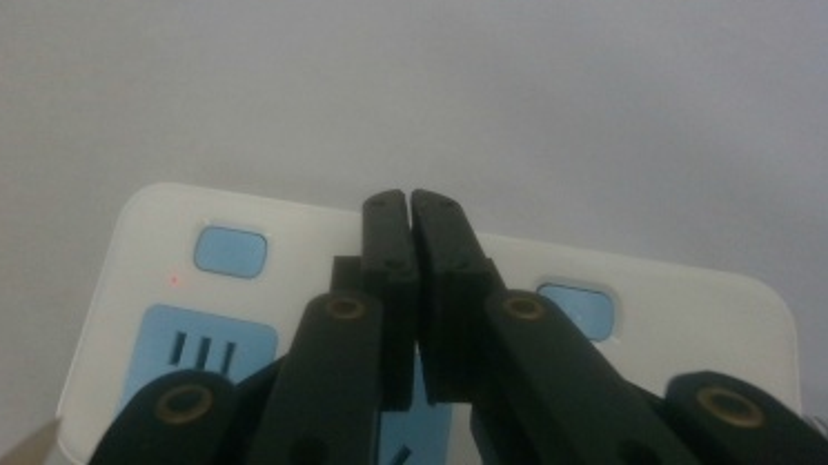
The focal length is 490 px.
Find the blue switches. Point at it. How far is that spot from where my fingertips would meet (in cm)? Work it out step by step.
Where the fingertips would meet: at (402, 226), depth ≈ 11.2 cm
Blue switches: at (230, 252), depth ≈ 12.1 cm
Forward = object depth − fingertip depth = 12.1 − 11.2 = 0.9 cm
Right of the fingertips ≈ -4.2 cm
Down from the fingertips ≈ 0.7 cm
Straight-line distance = √(forward² + right² + down²) = √(0.9² + (-4.2)² + 0.7²) = 4.4 cm
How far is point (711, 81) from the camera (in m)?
0.160
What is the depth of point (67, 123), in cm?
16.7
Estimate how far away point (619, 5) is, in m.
0.170
